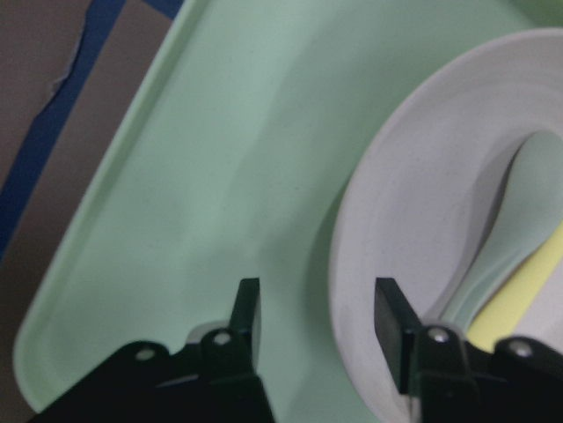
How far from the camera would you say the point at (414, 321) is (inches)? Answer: 4.8 in
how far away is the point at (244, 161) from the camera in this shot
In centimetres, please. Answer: 17.4 cm
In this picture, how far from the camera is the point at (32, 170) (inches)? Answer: 6.2 in
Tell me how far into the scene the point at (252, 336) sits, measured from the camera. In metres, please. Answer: 0.115 m
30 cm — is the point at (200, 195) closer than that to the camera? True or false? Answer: true
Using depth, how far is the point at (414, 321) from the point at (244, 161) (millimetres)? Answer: 93 mm
